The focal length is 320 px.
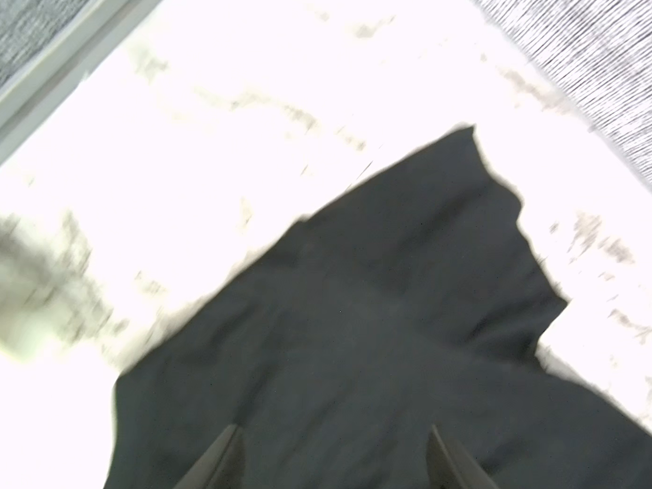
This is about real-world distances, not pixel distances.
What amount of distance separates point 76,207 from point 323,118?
0.557ft

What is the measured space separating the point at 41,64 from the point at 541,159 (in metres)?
0.389

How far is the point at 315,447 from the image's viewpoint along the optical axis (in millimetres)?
214

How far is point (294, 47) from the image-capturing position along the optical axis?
23.8 cm

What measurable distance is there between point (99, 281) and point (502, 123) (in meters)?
0.319

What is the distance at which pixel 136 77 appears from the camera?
0.213 m

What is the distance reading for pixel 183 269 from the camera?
20.6 cm

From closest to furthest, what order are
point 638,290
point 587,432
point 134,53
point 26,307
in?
1. point 26,307
2. point 134,53
3. point 587,432
4. point 638,290

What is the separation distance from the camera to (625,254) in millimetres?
282

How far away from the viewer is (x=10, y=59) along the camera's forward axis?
0.234m

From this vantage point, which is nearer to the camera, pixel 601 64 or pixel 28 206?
pixel 28 206

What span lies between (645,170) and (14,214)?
1.734 feet

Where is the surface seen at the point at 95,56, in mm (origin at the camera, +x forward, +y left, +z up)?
(211, 148, 112)

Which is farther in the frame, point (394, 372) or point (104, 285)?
point (394, 372)

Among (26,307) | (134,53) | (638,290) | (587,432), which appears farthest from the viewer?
(638,290)

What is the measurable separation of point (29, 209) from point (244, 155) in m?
0.130

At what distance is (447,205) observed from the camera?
0.820ft

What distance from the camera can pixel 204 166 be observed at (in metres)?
0.216

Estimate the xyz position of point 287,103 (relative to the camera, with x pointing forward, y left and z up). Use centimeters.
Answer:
(23.2, 2.7, 9.4)

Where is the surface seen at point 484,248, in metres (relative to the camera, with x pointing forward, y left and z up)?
(0.253, -0.128, -0.003)

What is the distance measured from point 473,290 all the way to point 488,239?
0.041 m

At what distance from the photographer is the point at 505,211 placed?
0.260 m

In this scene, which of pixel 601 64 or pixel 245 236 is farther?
pixel 601 64
